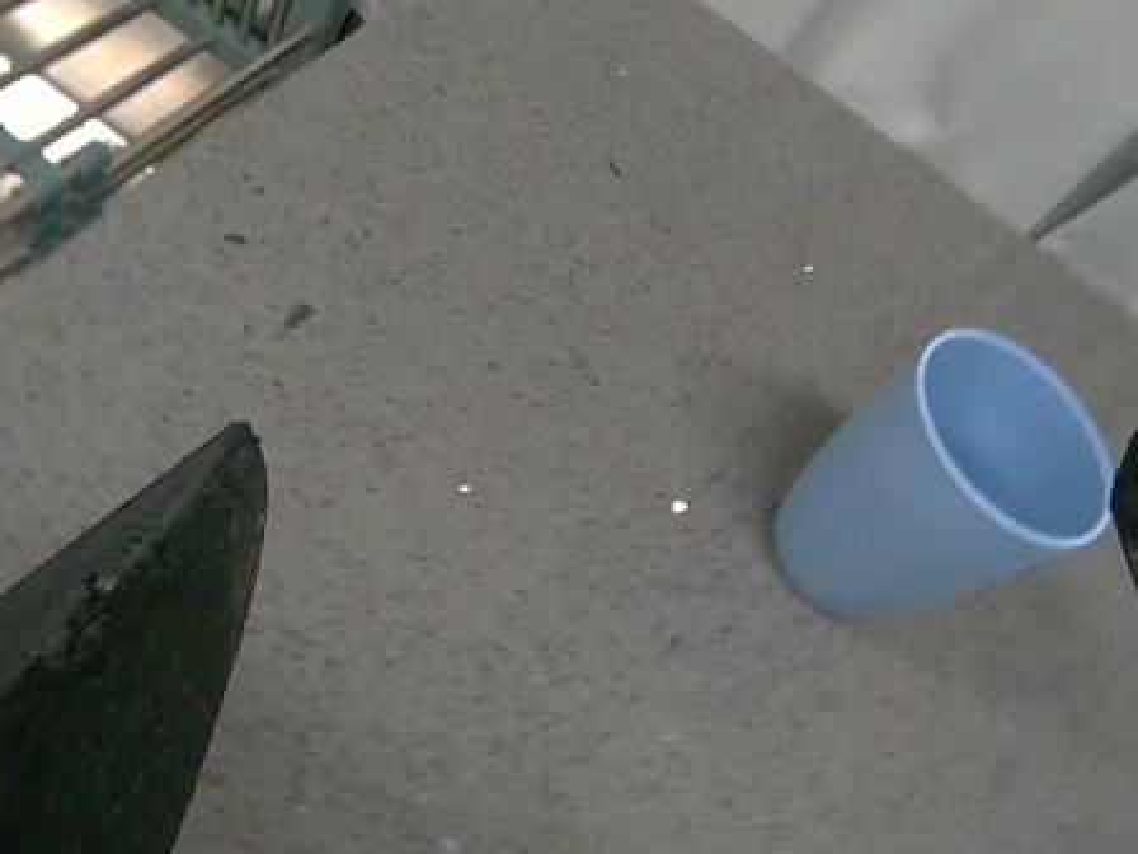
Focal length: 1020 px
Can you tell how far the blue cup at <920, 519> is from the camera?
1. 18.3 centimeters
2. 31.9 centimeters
2
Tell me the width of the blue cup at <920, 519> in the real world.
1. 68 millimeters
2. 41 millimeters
1
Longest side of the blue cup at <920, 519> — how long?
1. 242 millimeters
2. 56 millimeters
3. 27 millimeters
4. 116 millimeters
4
